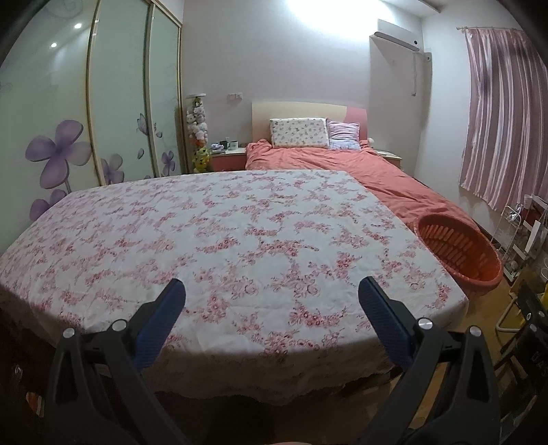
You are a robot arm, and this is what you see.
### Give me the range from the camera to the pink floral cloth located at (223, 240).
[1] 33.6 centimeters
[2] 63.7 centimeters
[1] 33.6 centimeters

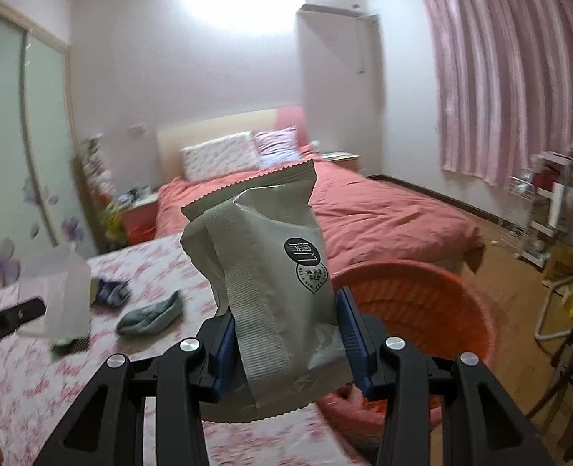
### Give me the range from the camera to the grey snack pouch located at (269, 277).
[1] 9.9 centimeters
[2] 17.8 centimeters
[1] 9.9 centimeters

